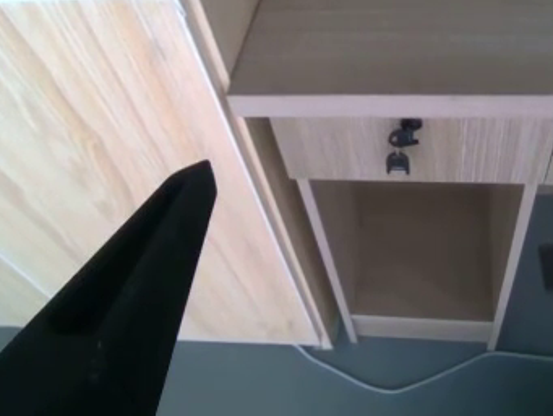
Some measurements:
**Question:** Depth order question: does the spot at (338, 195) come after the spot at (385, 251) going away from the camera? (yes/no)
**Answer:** no

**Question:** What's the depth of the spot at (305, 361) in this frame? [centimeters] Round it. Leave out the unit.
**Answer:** 107

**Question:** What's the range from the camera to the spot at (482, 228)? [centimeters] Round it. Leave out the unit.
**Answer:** 100

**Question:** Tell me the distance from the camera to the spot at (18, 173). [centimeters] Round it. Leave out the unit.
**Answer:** 68

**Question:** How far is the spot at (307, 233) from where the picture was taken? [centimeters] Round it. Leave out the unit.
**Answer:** 79

